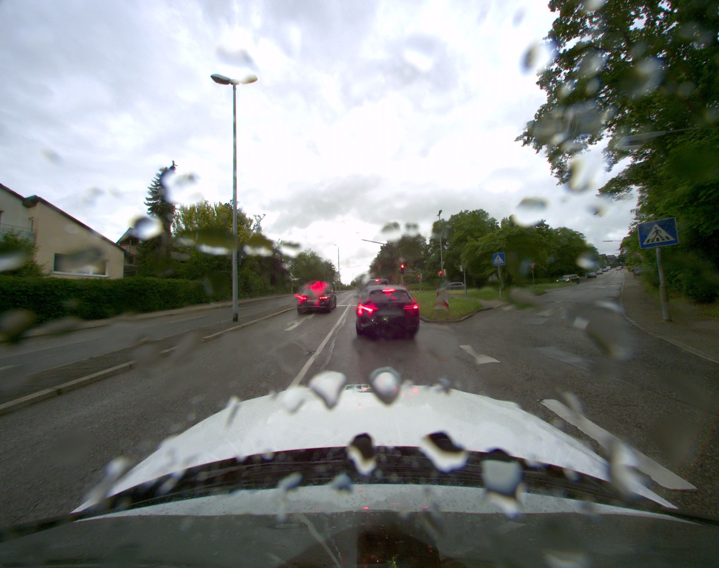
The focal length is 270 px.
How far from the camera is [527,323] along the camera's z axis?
362 inches

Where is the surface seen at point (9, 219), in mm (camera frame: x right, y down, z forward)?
(-25270, -4403, 19124)

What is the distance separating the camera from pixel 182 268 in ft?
82.0

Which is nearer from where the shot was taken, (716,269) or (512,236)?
(716,269)

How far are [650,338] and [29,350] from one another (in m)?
16.1

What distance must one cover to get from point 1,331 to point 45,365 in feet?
30.9

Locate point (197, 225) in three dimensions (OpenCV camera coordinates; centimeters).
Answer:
(-1721, -576, 2772)

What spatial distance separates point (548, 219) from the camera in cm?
4989

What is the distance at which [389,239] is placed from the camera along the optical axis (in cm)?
7218

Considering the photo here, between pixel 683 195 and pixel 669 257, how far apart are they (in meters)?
6.07

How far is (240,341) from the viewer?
24.4ft

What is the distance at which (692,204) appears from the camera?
717 centimetres

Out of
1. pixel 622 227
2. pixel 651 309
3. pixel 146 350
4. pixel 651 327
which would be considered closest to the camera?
pixel 146 350

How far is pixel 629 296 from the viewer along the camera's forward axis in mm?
16736

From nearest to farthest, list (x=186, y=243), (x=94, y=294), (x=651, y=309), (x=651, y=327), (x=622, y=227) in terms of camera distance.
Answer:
(x=651, y=327), (x=622, y=227), (x=651, y=309), (x=94, y=294), (x=186, y=243)

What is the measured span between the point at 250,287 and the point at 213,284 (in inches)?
320

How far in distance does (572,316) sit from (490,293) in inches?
447

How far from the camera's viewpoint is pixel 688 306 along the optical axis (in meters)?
9.74

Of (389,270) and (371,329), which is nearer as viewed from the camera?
(371,329)

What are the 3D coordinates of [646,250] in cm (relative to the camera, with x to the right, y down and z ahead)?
(1043, -117, 996)

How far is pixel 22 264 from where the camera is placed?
12.8m

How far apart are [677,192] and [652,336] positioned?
4.24 m

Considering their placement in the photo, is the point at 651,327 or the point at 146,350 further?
the point at 651,327
